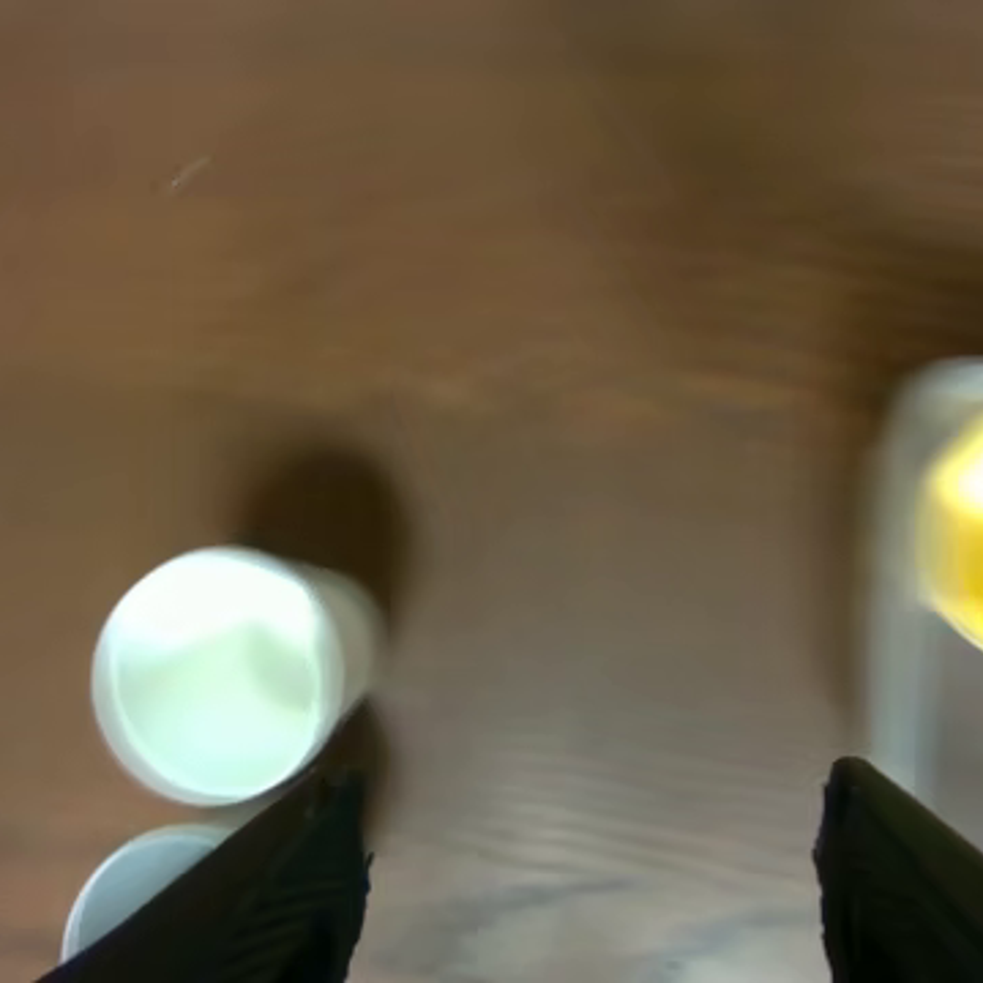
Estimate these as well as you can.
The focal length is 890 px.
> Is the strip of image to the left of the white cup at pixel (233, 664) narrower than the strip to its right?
yes
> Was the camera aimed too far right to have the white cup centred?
yes
